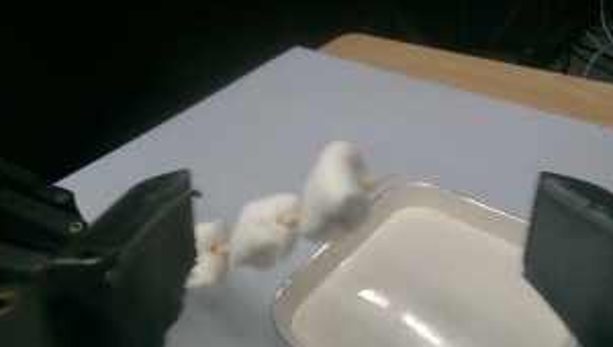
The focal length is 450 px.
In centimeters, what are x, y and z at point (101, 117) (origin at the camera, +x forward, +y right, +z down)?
(95.2, -43.6, -12.0)

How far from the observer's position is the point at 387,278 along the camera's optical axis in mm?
284

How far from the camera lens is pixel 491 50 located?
1528mm

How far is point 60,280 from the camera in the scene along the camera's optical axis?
62mm

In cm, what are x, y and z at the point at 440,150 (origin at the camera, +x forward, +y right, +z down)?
(37.2, 11.3, -2.0)

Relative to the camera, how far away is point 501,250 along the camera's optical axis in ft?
0.911

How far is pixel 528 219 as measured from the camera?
294mm

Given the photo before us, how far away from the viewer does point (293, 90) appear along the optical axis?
521 millimetres

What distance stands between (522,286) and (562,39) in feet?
5.023

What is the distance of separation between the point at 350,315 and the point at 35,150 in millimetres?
846

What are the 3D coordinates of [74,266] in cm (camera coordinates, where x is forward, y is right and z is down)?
(6.1, -3.2, 1.3)

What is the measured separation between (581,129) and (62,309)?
15.22 inches

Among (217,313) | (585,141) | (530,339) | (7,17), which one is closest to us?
(530,339)

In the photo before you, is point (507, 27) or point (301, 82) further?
point (507, 27)

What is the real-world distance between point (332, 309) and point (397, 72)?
1.126 ft

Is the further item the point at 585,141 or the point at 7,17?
the point at 7,17

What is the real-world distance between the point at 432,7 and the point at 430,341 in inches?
58.15

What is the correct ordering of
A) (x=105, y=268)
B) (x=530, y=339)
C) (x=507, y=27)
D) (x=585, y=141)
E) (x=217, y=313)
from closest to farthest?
1. (x=105, y=268)
2. (x=530, y=339)
3. (x=217, y=313)
4. (x=585, y=141)
5. (x=507, y=27)

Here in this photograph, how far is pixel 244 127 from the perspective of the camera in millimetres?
484

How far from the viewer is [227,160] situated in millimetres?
441

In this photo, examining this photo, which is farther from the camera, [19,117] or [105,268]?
[19,117]

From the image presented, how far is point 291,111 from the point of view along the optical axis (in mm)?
485

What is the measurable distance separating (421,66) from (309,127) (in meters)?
0.179
